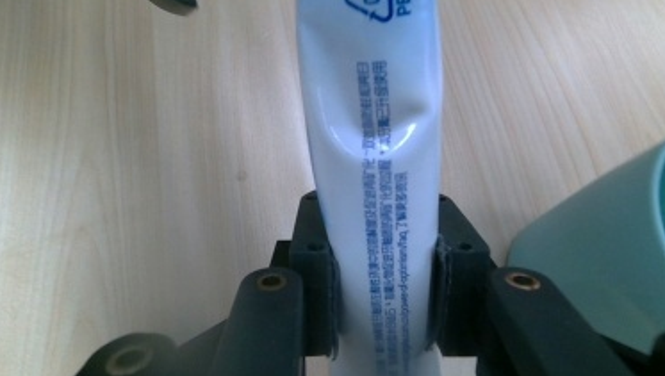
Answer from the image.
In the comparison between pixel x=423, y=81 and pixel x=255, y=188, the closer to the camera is pixel x=423, y=81.
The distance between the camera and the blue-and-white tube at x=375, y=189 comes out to 2.8 inches.
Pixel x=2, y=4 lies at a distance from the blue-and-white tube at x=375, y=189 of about 11.3 inches.
